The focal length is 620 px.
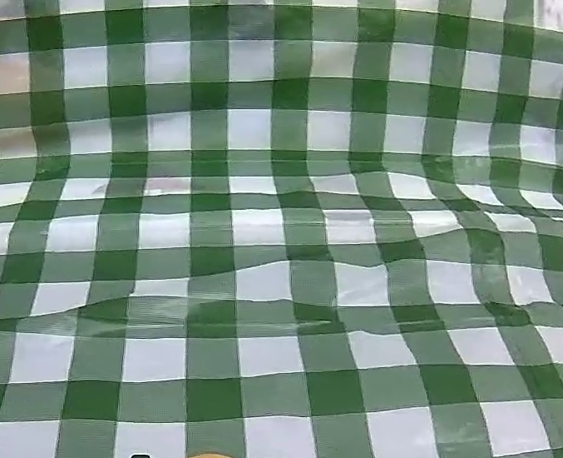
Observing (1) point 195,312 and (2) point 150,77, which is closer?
(1) point 195,312

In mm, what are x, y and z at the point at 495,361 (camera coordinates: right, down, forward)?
(121, 71, 329)

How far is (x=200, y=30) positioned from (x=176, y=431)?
0.959 feet

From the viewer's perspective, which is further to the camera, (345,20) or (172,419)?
(345,20)

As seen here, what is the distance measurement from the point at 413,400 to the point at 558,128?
12.29 inches

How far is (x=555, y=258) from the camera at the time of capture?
413mm

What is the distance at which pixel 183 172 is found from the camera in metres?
0.472

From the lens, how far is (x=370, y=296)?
1.213 feet

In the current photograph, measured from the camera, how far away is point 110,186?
449mm

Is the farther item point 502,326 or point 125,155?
point 125,155

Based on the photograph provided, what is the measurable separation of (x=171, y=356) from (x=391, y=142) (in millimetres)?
267

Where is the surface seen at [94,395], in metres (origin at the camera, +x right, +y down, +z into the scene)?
(-0.093, 0.082, 0.291)

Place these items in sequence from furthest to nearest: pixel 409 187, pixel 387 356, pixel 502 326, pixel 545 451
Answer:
pixel 409 187 → pixel 502 326 → pixel 387 356 → pixel 545 451

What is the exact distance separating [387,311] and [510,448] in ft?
0.367

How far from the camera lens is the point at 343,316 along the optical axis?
354 millimetres

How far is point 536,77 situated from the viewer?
475 mm

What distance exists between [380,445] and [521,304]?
0.520 feet

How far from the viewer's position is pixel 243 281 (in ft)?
1.214

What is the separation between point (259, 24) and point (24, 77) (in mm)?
180

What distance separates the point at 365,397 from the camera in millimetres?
303

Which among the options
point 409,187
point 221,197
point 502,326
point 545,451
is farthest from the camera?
point 409,187

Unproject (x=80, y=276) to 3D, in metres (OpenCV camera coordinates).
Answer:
(-0.125, 0.028, 0.373)

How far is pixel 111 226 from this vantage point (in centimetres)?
40.3
